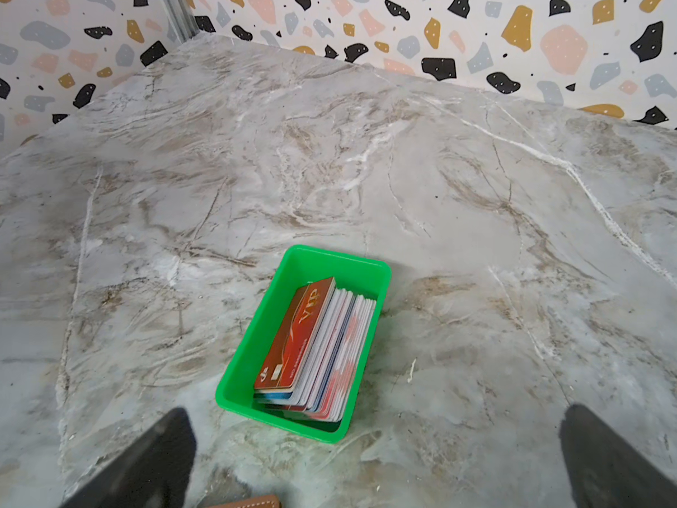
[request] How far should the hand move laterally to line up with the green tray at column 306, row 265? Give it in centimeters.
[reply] 6.1 cm to the left
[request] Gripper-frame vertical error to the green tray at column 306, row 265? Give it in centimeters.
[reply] 10.3 cm down
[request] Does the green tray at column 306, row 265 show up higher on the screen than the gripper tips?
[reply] yes
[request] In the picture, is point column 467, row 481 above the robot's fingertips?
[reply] no
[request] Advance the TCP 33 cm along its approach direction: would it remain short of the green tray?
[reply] no
